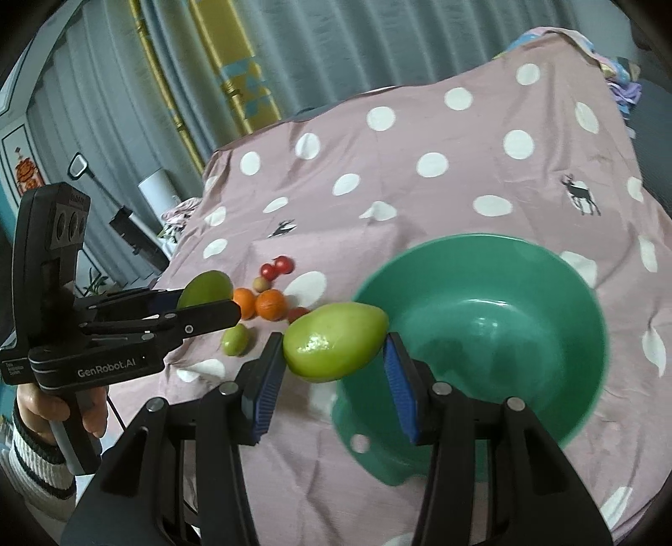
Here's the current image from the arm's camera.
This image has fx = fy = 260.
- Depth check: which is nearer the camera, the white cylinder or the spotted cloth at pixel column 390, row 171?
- The spotted cloth.
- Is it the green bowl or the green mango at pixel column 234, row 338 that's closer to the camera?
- The green bowl.
